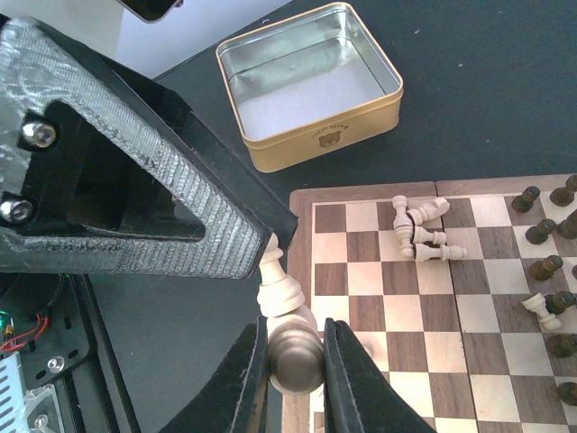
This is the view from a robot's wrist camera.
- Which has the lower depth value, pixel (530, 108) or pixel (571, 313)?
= pixel (571, 313)
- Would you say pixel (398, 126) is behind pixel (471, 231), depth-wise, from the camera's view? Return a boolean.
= true
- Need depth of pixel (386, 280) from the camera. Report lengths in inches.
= 12.2
